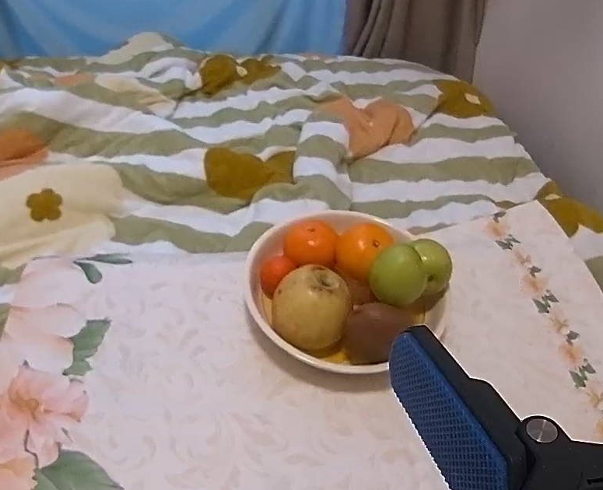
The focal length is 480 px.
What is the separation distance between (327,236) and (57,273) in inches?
11.02

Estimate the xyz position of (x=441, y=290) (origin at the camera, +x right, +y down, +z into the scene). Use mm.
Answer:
(138, 46, 455)

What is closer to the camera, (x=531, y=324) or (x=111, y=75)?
(x=531, y=324)

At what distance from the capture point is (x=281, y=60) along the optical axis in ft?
4.307

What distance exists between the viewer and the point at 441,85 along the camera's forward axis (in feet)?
4.224

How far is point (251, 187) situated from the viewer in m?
0.860

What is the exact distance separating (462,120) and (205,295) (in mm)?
936

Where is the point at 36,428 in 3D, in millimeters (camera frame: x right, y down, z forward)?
(-206, 159, 330)

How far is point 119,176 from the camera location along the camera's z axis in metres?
0.818

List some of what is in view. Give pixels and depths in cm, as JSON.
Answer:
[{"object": "green-striped flowered quilt", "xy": [116, 163], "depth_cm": 83.2}, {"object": "cream bowl", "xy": [261, 315], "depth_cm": 41.7}, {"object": "brown kiwi", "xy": [375, 331], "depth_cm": 38.6}, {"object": "yellowish pear", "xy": [310, 306], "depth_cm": 39.1}]

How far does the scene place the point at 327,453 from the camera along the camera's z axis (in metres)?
0.360

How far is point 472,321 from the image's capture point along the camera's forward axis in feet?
1.554

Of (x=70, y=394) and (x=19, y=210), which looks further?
(x=19, y=210)

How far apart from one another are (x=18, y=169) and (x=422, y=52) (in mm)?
1361

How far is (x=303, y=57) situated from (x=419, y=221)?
0.759 m

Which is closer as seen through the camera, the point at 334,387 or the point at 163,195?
the point at 334,387

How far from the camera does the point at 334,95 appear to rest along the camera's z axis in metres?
1.128

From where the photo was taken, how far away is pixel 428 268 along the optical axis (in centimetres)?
43.0
